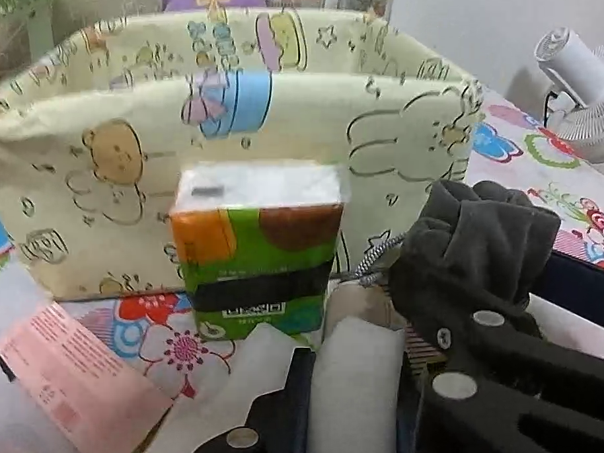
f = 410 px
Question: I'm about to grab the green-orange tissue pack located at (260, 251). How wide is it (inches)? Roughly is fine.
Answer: 2 in

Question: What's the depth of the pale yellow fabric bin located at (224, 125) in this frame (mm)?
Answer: 120 mm

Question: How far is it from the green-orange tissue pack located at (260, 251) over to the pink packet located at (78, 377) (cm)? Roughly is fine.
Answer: 9 cm

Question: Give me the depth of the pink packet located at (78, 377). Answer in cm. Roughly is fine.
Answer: 12 cm

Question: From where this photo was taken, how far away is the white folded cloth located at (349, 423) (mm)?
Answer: 89 mm

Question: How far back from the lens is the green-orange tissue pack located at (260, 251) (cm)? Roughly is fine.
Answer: 12 cm

